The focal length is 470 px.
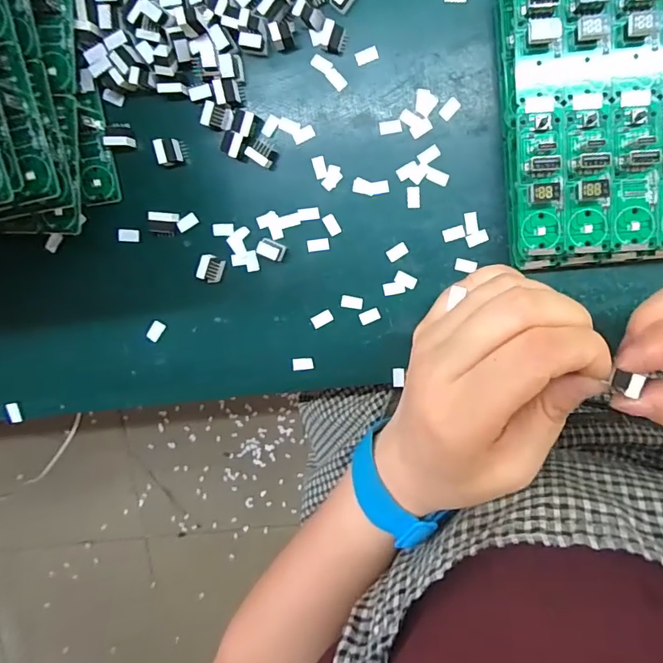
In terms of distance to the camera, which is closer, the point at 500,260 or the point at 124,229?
the point at 500,260

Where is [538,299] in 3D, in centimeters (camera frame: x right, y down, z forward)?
(7.1, -1.1, 14.8)

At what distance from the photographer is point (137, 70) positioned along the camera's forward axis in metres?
0.24

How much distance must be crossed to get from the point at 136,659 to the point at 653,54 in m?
1.57

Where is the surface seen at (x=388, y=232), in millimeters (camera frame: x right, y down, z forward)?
(33, -56, 248)

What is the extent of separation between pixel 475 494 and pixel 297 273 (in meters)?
0.15

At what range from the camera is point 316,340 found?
0.27 meters

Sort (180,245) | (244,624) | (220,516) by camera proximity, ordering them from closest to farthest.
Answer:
1. (180,245)
2. (244,624)
3. (220,516)

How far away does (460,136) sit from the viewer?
229 millimetres

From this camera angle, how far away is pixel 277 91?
0.24 m

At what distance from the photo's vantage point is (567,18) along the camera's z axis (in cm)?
18.1

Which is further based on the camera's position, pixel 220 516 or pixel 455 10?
pixel 220 516

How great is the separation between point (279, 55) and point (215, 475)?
102.9cm

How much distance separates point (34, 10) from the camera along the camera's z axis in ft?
0.76

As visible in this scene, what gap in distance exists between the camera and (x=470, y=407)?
0.16m

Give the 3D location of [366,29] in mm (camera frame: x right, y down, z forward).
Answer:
(19, -158, 227)

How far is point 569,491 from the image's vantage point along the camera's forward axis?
0.626ft

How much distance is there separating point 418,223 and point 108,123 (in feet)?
0.58

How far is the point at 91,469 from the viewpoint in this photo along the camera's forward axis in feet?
3.92

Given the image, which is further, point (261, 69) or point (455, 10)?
point (261, 69)

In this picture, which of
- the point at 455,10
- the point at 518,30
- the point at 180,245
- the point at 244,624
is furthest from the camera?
the point at 244,624

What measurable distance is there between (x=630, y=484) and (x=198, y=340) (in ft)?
0.76

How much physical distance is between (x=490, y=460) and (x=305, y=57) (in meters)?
0.22
